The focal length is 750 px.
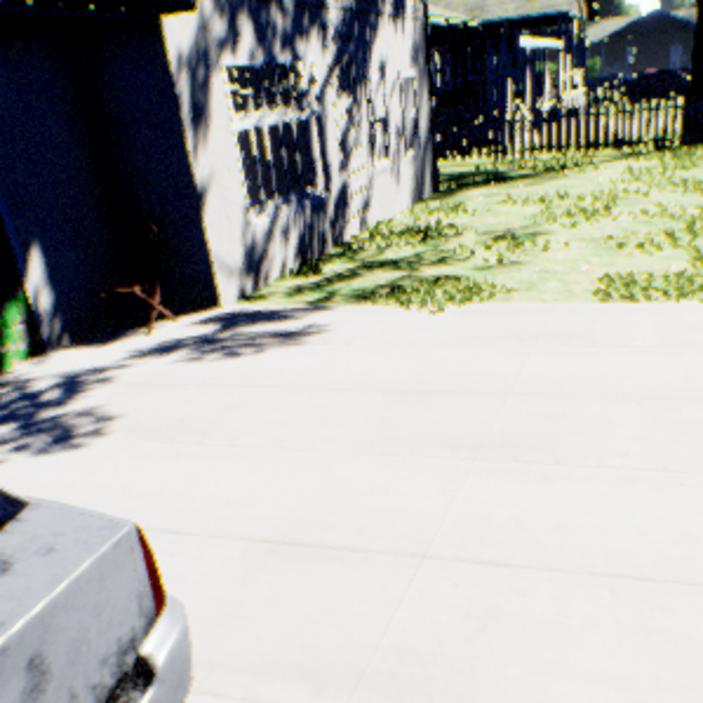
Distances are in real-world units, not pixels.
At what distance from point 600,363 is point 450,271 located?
4488 millimetres

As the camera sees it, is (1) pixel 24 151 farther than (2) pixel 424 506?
Yes

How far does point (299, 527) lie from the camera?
15.0 feet

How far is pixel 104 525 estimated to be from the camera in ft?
8.45

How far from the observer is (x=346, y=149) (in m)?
14.1

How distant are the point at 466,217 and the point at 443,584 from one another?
478 inches

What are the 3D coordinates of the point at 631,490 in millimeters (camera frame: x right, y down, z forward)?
(1753, 868, 4507)

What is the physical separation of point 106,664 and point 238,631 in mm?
1384

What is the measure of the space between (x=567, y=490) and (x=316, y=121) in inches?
388

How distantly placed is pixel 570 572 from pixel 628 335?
414 centimetres

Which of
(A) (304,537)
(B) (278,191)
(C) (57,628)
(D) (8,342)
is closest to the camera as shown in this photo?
(C) (57,628)

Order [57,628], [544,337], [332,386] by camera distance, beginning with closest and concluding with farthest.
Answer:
[57,628] → [332,386] → [544,337]

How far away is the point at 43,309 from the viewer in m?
9.18

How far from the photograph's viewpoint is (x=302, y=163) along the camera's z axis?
13136mm

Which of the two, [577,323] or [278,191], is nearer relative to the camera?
[577,323]

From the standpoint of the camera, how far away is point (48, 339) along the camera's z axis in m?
9.18

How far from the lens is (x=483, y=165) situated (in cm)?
2400

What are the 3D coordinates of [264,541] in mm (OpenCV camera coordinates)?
(-522, 1168, 4478)

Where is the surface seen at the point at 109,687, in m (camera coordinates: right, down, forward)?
(-0.79, 1.10, 2.36)

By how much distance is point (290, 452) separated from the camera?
18.7ft

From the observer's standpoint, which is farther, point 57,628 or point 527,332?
point 527,332

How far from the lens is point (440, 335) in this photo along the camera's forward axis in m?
8.09

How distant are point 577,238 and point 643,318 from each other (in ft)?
15.1
